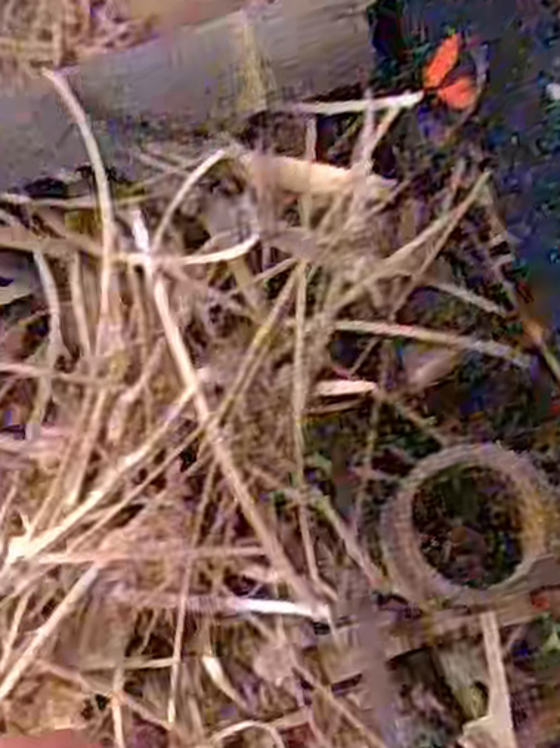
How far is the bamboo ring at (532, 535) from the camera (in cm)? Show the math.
Edges: (379, 524), (552, 524)
True span ≈ 8.4 cm
Span in pixels = 552 − 379 = 173 px
Focal length ≈ 1140 px
Depth = focal length × true span / span in pixels = 1140 × 8.4 / 173 = 55.4 cm
